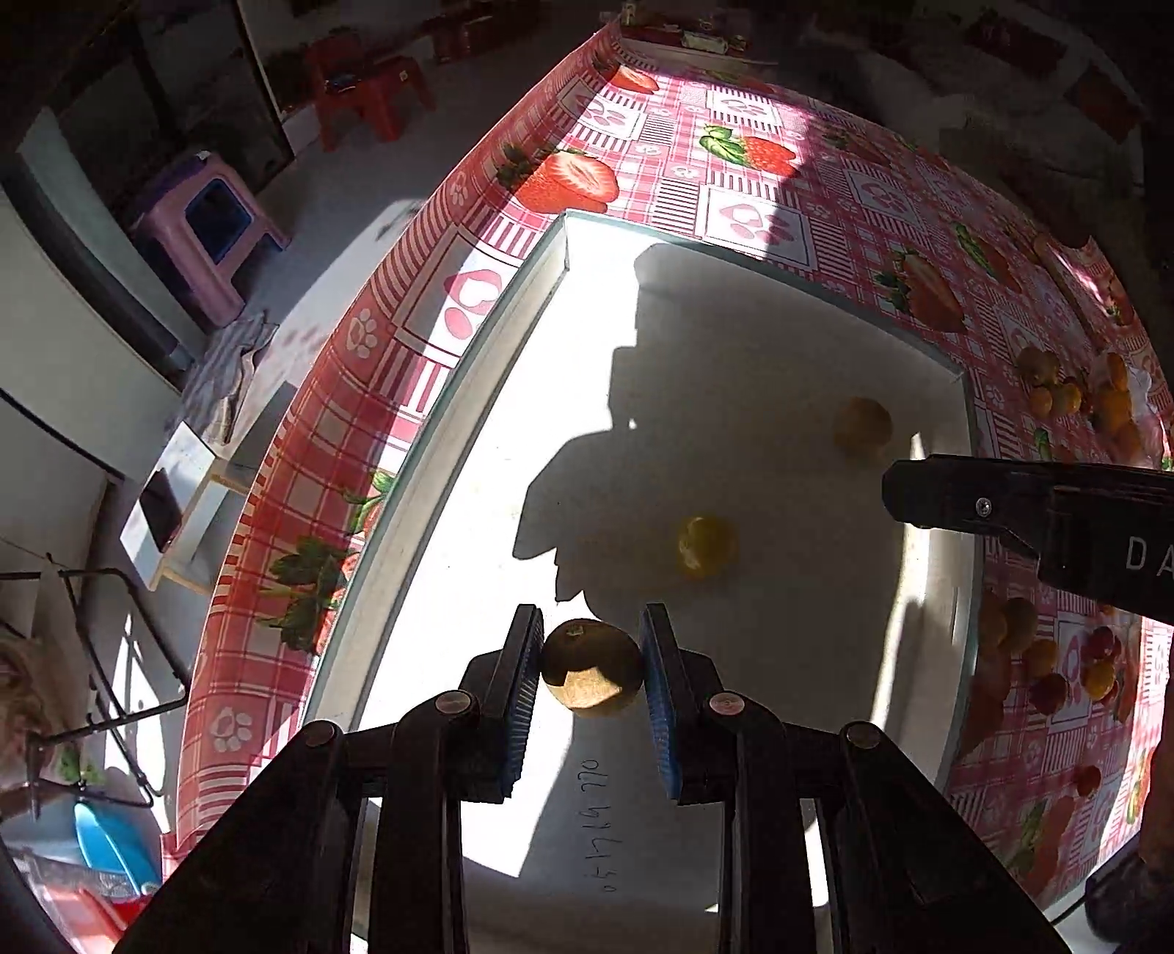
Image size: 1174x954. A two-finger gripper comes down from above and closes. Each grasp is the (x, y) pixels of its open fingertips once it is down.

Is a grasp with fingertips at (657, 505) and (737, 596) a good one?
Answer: Yes

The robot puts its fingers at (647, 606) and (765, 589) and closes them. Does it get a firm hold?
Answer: No

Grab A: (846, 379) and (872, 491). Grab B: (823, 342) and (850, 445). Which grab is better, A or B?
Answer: A

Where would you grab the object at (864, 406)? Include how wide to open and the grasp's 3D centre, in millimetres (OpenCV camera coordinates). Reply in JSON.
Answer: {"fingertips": [[825, 392], [890, 471]], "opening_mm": 46, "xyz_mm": [117, -31, 173]}

